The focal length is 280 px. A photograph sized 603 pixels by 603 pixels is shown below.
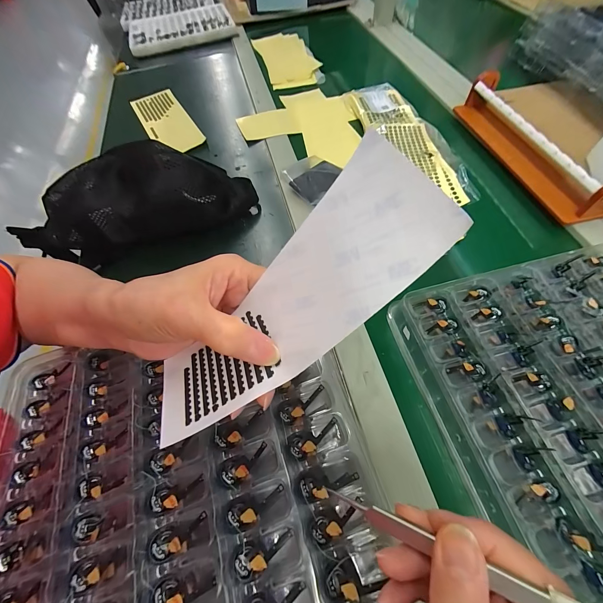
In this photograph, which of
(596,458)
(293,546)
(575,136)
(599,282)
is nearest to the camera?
(293,546)

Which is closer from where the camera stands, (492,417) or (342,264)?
(342,264)

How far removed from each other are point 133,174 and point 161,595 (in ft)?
1.315

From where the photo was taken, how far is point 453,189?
396 mm

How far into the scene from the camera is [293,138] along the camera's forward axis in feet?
1.666

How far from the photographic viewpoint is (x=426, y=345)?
0.277 m

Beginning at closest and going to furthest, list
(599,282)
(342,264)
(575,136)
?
1. (342,264)
2. (599,282)
3. (575,136)

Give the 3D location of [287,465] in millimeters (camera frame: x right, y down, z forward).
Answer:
(-9, 111, 190)

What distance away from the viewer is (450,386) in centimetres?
25.7

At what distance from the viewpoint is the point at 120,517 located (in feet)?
0.607

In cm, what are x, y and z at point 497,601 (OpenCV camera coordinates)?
(8.1, 12.4, 11.7)

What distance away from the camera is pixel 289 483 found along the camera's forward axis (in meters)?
0.185

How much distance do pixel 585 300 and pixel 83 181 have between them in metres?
0.586

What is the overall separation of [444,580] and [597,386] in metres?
0.250

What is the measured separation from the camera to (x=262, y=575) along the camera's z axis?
0.166 meters

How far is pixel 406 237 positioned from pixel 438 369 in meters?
0.196

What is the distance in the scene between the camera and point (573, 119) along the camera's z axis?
0.487 m

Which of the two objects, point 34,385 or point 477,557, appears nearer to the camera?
point 477,557

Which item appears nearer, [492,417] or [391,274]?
[391,274]

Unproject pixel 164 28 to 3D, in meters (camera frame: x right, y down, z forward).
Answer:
(-0.342, -0.683, 0.705)

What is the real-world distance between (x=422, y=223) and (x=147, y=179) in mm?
365

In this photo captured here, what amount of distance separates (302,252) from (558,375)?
0.890 feet

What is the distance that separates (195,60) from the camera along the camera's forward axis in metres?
0.698
